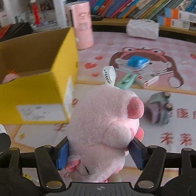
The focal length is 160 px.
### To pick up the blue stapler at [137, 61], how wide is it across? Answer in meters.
0.053 m.

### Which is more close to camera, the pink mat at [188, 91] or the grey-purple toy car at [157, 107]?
The grey-purple toy car.

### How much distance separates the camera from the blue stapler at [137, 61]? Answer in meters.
0.398 m.

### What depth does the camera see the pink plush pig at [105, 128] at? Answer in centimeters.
11.8 cm.

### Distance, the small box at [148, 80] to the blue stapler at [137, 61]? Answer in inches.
2.9 in.

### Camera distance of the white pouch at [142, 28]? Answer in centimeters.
52.2 cm.

